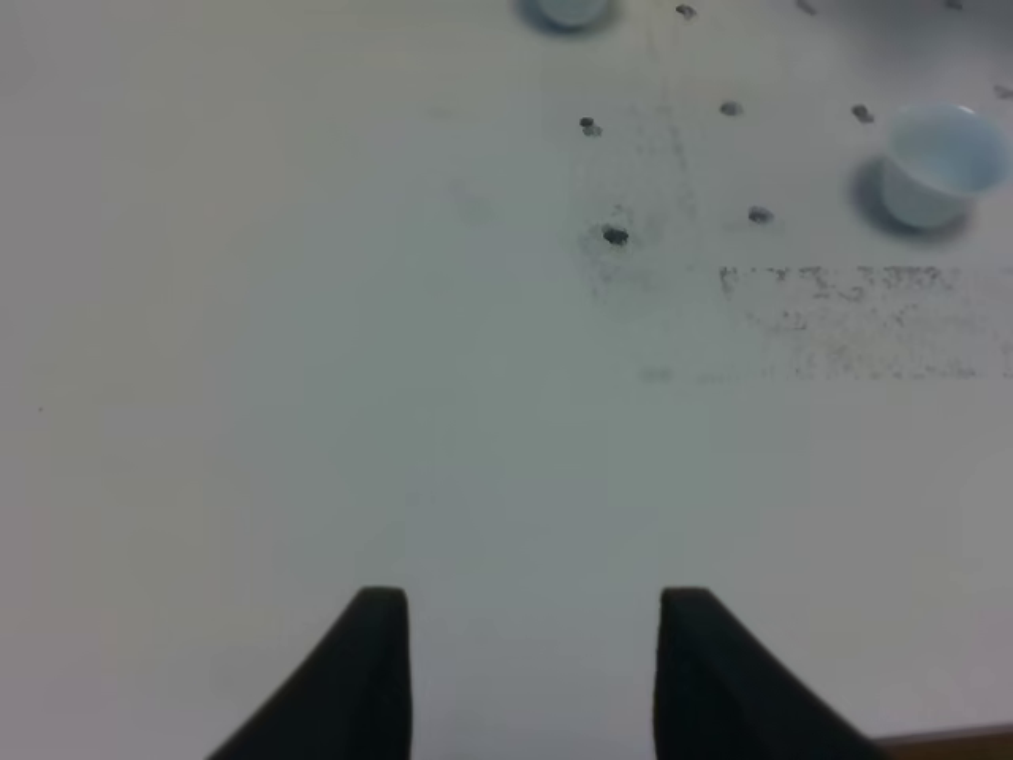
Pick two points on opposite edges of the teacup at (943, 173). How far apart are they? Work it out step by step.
Real size: about 5.1 cm
Edges: (943, 105), (943, 227)
Size in the image = 227 - 105 = 122 px
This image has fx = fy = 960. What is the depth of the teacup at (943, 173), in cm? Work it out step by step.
Distance = focal length * real size / size in the image = 960 * 5.1 / 122 = 40.1 cm
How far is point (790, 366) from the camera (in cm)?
35.8
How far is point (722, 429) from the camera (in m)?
0.343
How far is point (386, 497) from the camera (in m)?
0.324
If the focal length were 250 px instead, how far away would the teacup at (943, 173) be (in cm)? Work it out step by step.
Distance = focal length * real size / size in the image = 250 * 5.1 / 122 = 10.5 cm
